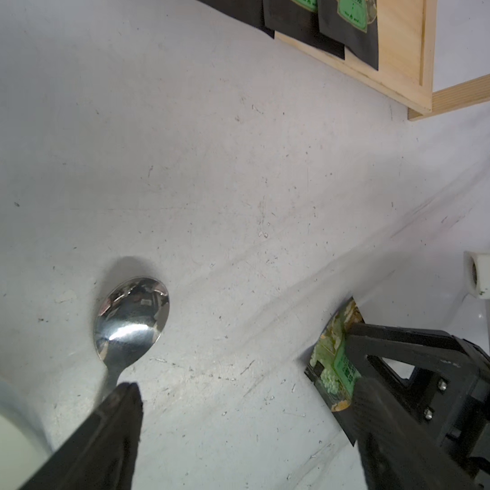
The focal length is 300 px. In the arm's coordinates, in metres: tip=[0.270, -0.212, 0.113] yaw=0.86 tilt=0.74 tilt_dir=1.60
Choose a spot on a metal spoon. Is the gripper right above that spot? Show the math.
Metal spoon: at (134, 310)
Where the gripper would land: (157, 325)
Gap right in the image ~ -0.011 m
Gap up in the image ~ 0.009 m
Image right, in the arm's axes = (cos(yaw), sin(yaw)) = (cos(0.86), sin(0.86)) = (0.652, 0.758)
Image up, in the arm's axes = (-sin(yaw), cos(yaw)) = (-0.758, 0.652)
Move = gap right * image right + gap up * image up = -0.011 * (0.652, 0.758) + 0.009 * (-0.758, 0.652) = (-0.014, -0.002) m
Target = tip + move = (0.270, -0.212) + (-0.014, -0.002) = (0.256, -0.214) m
Distance to move = sqrt((-0.014)**2 + (-0.002)**2) = 0.014 m
Lined up (within 0.02 m)? 0.014 < 0.02, so yes
